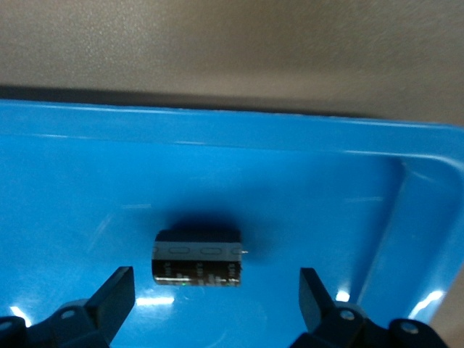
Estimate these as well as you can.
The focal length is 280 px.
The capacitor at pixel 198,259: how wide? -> Approx. 1.2 inches
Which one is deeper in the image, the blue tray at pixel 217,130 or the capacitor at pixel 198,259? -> The capacitor
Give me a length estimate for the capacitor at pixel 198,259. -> Approx. 1.8 inches
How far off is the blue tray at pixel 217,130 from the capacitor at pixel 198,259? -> Approx. 2.8 inches
